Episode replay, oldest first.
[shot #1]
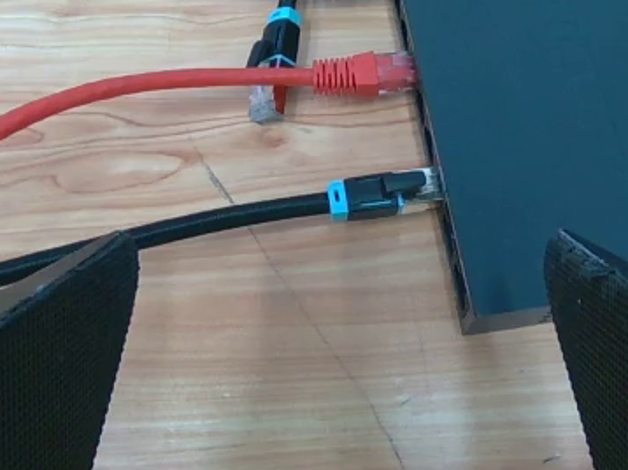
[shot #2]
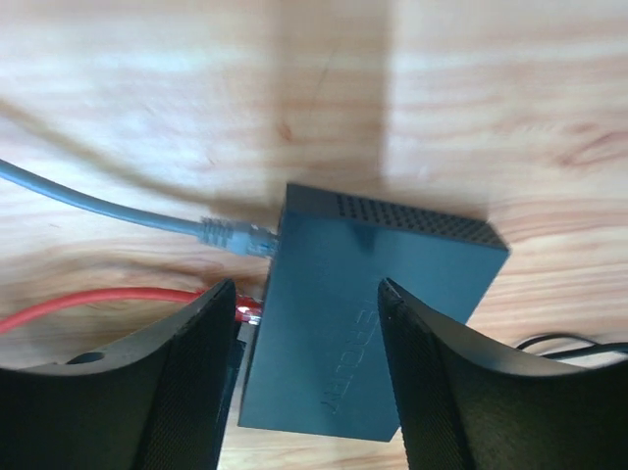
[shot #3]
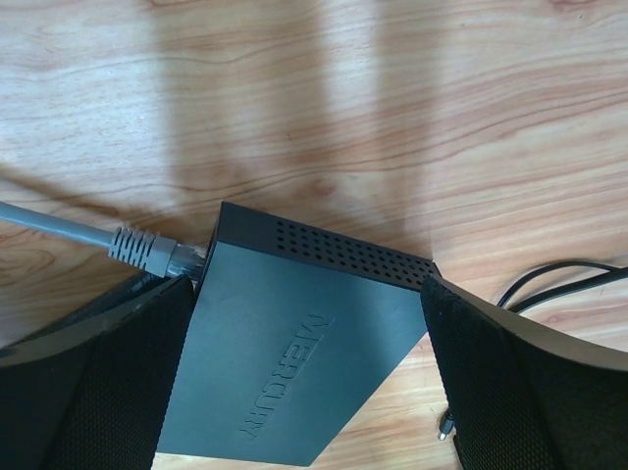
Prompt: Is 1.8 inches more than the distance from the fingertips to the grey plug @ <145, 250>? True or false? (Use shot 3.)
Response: false

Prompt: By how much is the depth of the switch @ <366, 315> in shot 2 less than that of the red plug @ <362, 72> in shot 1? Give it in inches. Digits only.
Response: 1.7

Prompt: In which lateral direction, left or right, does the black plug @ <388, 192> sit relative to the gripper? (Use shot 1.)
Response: right

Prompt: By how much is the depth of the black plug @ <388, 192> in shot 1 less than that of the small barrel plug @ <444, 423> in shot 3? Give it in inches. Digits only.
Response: 2.6

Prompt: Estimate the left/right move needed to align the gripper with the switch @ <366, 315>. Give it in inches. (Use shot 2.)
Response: right by 1.1

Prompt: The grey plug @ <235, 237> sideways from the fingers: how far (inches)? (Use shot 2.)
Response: left by 1.2

